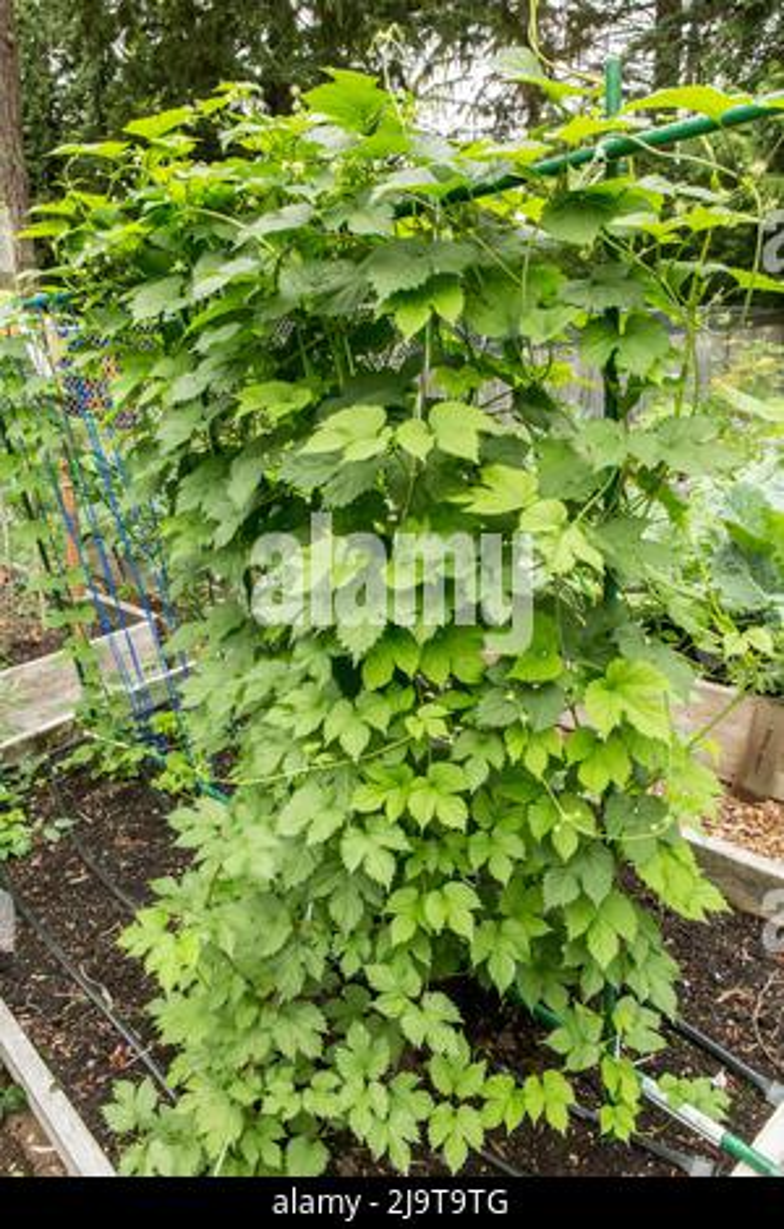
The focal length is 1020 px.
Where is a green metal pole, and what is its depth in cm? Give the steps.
Location: (610, 315)
Endpoints: (610, 64), (610, 997)
Apparent size = 997 − 64 = 933 px
Real size ≈ 155.7 cm
Depth = focal length × real size ÷ apparent size = 1020 × 155.7 ÷ 933 = 170.2 cm
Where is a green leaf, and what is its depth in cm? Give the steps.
Location: (414, 265)
Endpoints: (367, 275), (471, 249)
Apparent size = √((471 − 367)² + (275 − 249)²) = 107 px
Real size ≈ 16.9 cm
Depth = focal length × real size ÷ apparent size = 1020 × 16.9 ÷ 107 = 161.1 cm
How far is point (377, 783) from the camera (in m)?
1.815
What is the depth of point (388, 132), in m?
1.584
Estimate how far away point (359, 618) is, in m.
1.716
